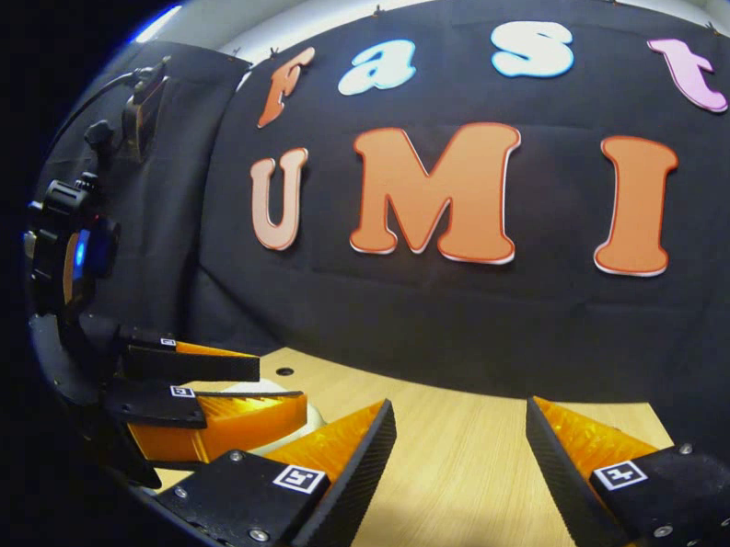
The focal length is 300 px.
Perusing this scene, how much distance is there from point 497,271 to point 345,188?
39.7 cm

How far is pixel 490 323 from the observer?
0.537m

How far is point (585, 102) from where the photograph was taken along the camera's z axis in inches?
13.63

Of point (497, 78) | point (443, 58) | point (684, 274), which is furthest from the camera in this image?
point (443, 58)

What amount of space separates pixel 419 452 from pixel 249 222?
832 millimetres

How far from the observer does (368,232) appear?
0.636 meters

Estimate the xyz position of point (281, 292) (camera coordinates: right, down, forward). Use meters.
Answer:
(-0.250, 0.062, 0.848)

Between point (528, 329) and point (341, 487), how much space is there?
53.7 centimetres

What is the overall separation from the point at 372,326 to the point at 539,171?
533mm

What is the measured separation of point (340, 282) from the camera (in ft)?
2.354

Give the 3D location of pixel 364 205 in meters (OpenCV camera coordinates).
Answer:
(-0.007, -0.166, 0.633)

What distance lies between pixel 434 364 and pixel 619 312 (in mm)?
426

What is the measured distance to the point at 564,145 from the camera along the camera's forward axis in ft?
1.279

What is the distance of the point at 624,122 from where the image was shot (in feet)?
1.015

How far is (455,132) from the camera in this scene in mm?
502

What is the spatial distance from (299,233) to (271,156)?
0.312m

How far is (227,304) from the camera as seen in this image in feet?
3.298

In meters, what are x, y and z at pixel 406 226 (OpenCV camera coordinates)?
(0.081, -0.107, 0.583)

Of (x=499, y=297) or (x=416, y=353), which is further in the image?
(x=416, y=353)

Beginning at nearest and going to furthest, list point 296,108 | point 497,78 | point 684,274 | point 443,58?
point 684,274
point 497,78
point 443,58
point 296,108

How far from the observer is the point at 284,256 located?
31.76 inches

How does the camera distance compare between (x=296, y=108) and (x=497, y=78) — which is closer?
(x=497, y=78)
